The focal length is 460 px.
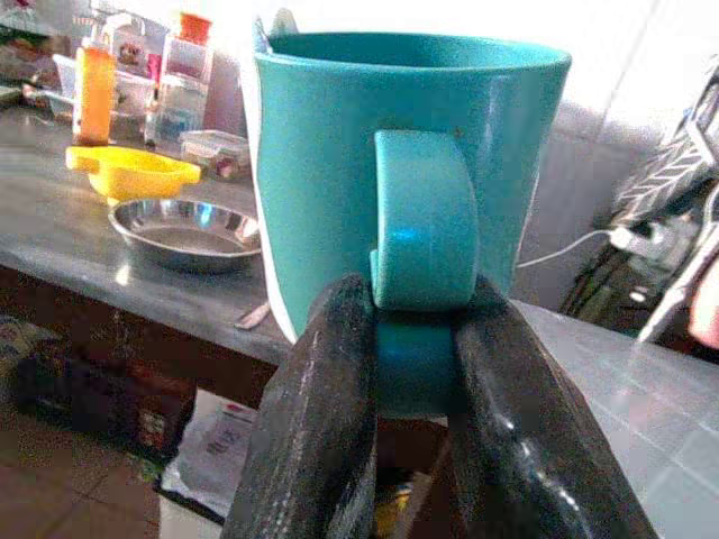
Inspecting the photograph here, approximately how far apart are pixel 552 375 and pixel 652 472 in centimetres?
36.1

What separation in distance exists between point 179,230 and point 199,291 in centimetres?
12.4

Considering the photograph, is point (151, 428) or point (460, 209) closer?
point (460, 209)

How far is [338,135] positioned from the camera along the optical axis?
8.8 centimetres

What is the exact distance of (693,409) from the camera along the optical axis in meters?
0.466

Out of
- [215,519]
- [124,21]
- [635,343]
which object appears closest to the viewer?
[635,343]

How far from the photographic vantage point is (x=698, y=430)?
0.423 m

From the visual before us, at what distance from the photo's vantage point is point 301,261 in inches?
4.44

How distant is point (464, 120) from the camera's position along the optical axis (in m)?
0.085

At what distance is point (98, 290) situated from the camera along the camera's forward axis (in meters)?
0.377

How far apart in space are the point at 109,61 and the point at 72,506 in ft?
2.833

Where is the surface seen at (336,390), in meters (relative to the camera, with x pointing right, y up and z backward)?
(-0.003, -0.017, -0.061)

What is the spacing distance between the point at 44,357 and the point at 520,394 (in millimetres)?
1263

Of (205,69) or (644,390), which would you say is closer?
(644,390)

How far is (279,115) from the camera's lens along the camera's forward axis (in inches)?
3.77

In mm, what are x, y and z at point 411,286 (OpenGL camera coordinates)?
(8, -4, -71)

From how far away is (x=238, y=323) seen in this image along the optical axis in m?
0.371

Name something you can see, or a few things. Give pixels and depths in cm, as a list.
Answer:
- teal mug [404, 191]: 7.2 cm
